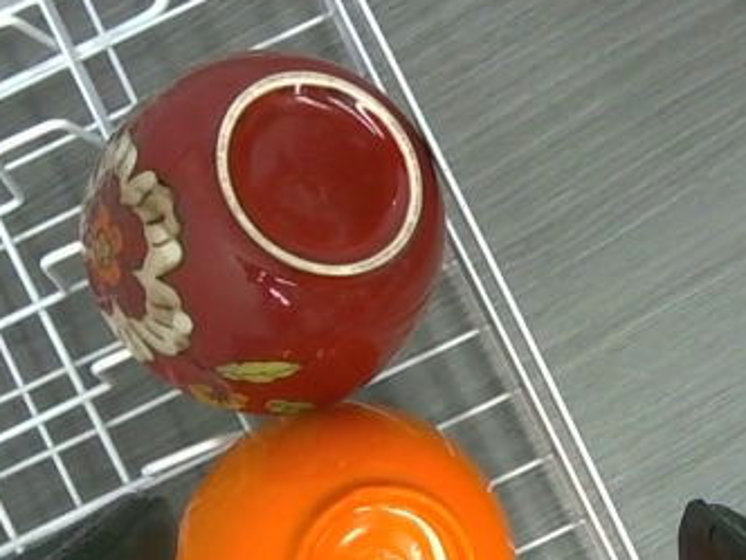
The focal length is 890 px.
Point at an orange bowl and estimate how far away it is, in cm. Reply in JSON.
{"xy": [344, 549], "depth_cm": 25.1}
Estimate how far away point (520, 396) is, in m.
0.369
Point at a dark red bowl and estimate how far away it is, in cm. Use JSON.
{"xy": [266, 205], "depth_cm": 23.2}
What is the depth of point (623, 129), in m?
0.367
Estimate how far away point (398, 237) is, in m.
0.248
